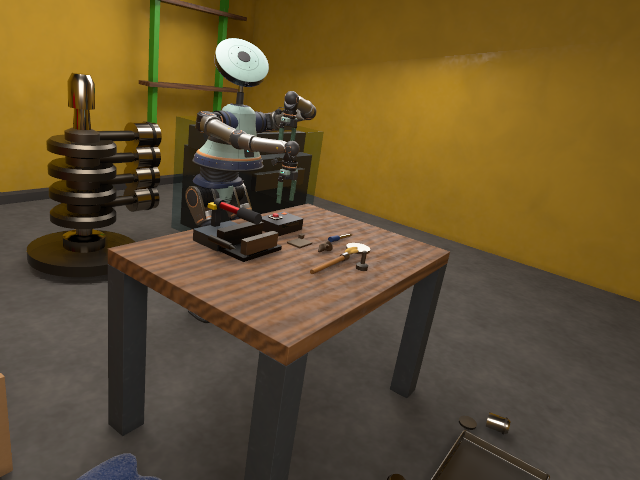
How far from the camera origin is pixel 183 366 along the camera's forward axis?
2.391 m

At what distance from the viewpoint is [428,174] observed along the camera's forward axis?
16.585 ft

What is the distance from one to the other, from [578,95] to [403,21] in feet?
6.102

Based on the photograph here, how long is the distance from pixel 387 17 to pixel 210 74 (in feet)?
7.079

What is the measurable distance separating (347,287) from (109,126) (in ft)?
13.446

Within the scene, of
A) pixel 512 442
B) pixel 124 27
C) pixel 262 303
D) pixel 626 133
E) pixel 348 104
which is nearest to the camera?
pixel 262 303

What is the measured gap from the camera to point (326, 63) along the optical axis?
550.6 cm

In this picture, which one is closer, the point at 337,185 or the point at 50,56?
the point at 50,56

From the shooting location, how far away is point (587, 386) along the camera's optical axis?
2.761 metres

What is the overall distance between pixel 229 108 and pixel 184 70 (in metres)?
3.320

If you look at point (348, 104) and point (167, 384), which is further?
point (348, 104)

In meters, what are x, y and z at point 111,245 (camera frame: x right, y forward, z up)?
(-1.454, 3.331, -0.038)

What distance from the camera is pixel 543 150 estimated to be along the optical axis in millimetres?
4373

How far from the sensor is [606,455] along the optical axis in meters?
2.227

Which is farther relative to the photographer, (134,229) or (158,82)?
(158,82)

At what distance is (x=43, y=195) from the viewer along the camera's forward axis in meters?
4.384

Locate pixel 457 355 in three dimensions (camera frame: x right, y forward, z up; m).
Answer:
(0.827, 2.874, -0.695)

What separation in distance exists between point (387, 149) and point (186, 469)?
13.550 ft

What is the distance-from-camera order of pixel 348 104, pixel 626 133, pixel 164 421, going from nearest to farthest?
pixel 164 421 → pixel 626 133 → pixel 348 104

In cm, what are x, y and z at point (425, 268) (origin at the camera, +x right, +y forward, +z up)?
(44.3, 200.6, -12.0)

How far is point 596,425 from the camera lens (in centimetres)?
243.0

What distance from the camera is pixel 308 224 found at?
230.2cm

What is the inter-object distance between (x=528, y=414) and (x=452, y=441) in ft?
1.754
